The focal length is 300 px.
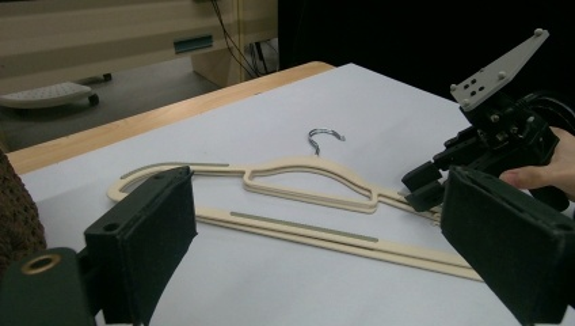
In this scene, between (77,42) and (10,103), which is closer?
(77,42)

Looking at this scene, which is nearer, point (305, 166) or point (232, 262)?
point (232, 262)

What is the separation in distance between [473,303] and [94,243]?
290mm

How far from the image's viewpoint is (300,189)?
1.118ft

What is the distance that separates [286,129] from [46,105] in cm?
166.5

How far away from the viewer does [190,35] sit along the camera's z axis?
1460 millimetres

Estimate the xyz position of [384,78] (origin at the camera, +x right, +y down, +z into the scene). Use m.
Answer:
(0.207, -0.182, 0.629)

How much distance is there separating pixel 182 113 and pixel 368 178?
0.336 m

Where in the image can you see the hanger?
(305, 186)

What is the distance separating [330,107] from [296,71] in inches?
8.51

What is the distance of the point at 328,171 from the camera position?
0.371m

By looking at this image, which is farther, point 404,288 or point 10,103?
point 10,103

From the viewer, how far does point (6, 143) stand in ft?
4.371

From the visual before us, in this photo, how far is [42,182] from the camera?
0.334 meters

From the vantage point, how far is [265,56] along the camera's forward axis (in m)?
2.104

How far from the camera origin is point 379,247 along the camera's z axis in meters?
0.282

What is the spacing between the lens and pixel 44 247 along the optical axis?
0.837 ft

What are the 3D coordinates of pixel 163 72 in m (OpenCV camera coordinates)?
(-0.886, -0.642, 2.086)
